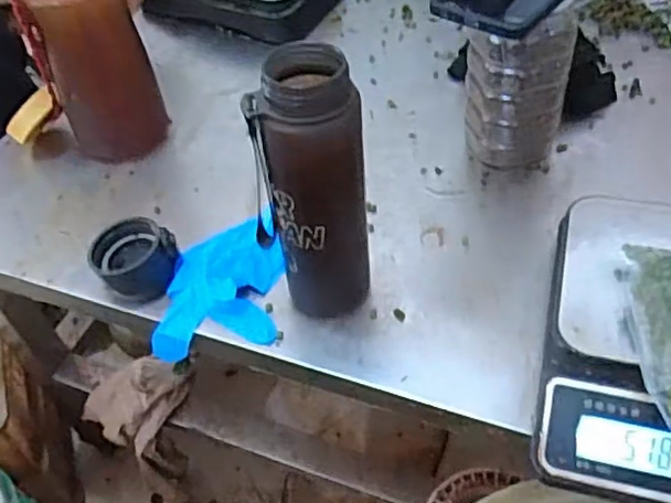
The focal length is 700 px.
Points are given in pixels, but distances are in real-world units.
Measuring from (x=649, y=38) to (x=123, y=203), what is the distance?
0.56m

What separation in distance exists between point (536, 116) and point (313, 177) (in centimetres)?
24.0

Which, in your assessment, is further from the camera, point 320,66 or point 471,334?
point 471,334

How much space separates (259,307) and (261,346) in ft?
0.11

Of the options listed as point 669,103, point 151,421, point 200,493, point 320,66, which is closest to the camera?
point 320,66

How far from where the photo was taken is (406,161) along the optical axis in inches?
25.11

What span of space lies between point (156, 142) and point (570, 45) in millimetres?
394

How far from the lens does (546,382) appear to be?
441mm

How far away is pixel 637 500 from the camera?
0.41 meters

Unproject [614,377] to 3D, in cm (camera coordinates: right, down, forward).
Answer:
(17.3, 7.8, 43.2)

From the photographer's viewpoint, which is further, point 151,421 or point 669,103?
point 151,421

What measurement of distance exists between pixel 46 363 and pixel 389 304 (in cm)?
43.4

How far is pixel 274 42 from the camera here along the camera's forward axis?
2.599 feet

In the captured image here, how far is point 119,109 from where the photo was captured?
64.8 cm

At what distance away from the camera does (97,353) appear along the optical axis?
1014 mm

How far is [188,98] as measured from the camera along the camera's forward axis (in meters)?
0.75

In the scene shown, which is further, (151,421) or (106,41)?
(151,421)

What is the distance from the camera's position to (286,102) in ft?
1.33

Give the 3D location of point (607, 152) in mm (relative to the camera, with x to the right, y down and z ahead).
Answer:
(244, -88, 625)

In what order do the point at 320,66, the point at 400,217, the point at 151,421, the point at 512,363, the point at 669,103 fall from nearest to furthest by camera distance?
the point at 320,66
the point at 512,363
the point at 400,217
the point at 669,103
the point at 151,421

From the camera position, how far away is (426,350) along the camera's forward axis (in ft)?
1.65

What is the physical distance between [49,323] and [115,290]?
0.866 ft

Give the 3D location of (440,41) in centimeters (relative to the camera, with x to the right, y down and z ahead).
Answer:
(11.5, -23.0, 76.3)
